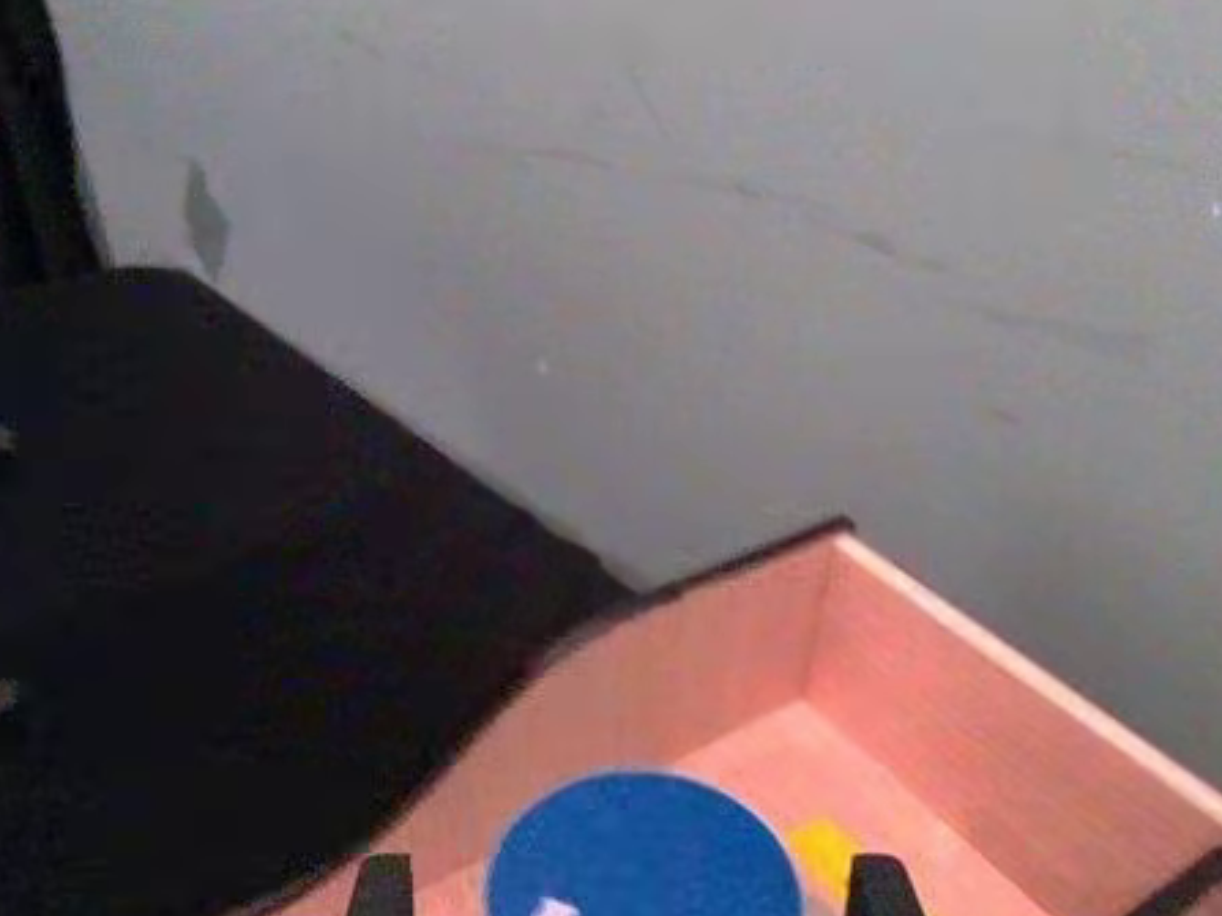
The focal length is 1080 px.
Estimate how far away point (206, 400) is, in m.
0.59
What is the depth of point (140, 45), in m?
0.66
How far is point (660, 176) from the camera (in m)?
0.36
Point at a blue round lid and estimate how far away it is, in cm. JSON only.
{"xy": [671, 873], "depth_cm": 16.6}
